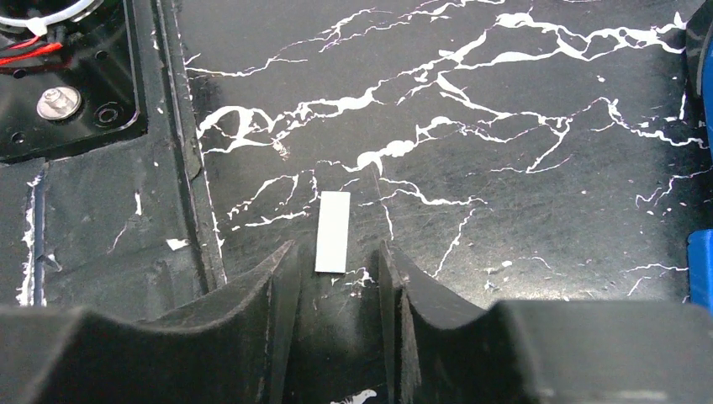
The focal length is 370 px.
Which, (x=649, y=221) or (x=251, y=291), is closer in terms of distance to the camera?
(x=251, y=291)

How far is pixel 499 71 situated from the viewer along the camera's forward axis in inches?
7.57

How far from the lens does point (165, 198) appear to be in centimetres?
16.7

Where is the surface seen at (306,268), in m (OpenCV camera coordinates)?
(-0.021, 0.026, 0.152)

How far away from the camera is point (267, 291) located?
0.094 m

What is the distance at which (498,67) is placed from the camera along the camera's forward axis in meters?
0.193

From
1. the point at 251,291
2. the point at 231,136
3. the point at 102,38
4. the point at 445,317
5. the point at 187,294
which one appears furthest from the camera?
the point at 102,38

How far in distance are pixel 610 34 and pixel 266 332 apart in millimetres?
238

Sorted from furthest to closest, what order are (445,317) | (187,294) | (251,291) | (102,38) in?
(102,38), (187,294), (251,291), (445,317)

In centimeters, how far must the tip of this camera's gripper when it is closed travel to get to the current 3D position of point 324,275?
1.3

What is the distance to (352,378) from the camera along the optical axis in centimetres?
13.6

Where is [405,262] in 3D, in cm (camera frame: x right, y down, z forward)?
(1.5, 1.8, 11.6)

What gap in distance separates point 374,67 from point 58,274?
17.4cm

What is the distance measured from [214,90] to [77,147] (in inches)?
2.77

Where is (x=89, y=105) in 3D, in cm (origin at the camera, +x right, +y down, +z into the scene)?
(-13.4, -5.0, 18.1)

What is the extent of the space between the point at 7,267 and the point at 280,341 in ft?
0.428

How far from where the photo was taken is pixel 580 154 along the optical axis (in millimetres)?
173

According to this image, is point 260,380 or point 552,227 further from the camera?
point 552,227

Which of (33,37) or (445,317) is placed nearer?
(445,317)

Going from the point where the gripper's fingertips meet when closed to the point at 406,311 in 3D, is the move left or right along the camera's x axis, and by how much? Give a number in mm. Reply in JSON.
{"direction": "right", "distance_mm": 18}

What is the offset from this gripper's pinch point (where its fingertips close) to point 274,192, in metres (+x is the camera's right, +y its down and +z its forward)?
(-0.029, -0.024, 0.016)

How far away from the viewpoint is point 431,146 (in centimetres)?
17.5

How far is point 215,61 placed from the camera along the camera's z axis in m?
0.194

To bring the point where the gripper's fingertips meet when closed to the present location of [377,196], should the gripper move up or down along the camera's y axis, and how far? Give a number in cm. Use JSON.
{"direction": "up", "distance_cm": 2.2}

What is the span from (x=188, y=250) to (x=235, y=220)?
2.4 cm

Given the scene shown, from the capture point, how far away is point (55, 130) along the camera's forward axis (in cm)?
17.5

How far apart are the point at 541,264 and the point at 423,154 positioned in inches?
2.77
